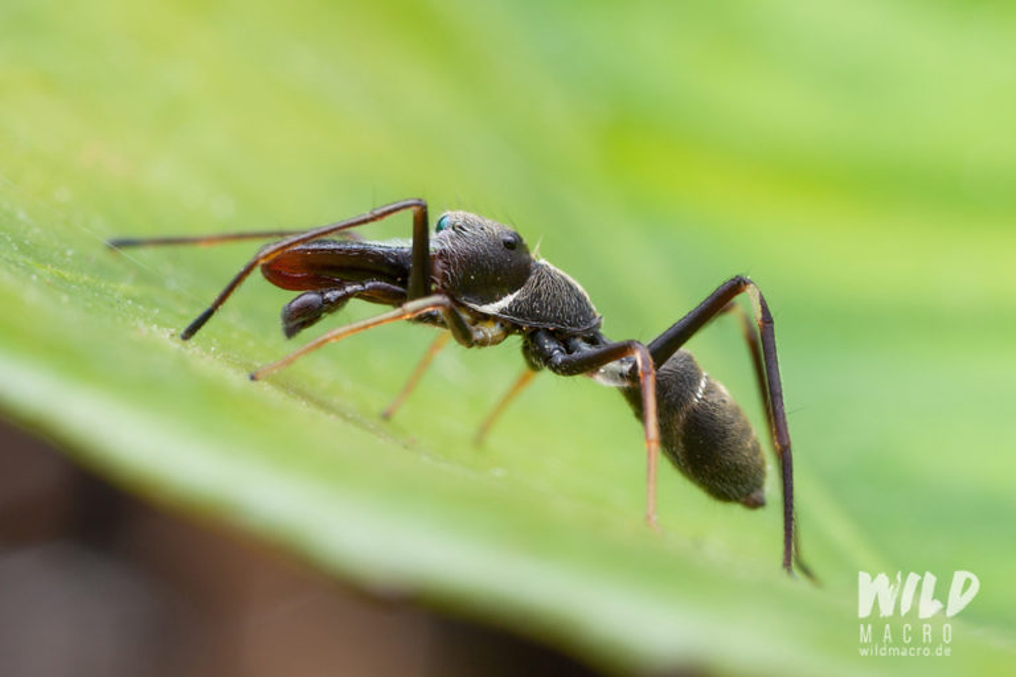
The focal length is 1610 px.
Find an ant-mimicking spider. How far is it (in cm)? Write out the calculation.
Position in the image: (548, 327)
Edge pixels: (109, 242), (786, 433)
Size in pixels = √((786 − 109)² + (433 − 242)²) = 703 px
Actual size ≈ 1.1 cm
Distance = focal length × actual size ÷ size in pixels = 1610 × 1.1 ÷ 703 = 2.5 cm
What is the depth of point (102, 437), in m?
0.015
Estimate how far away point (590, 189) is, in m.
0.032
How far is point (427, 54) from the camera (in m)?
0.033
